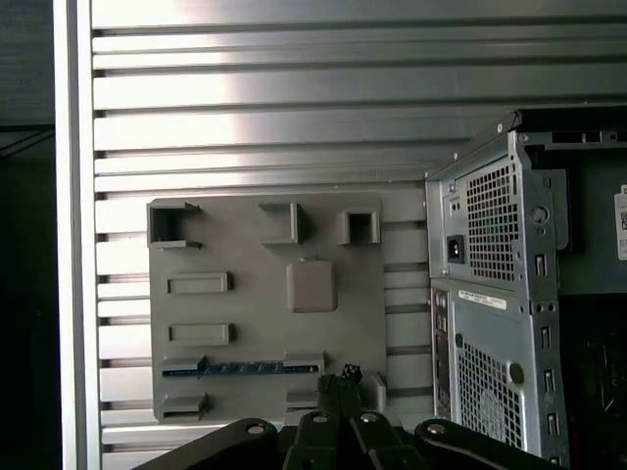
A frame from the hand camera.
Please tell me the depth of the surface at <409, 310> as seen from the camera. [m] 0.37 m.
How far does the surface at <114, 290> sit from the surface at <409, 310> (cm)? 28 cm.
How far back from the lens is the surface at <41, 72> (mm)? 1211 mm.
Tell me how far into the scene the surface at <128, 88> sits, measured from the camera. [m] 0.37 m.
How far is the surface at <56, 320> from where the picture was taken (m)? 1.18 m.
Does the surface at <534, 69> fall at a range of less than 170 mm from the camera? No.
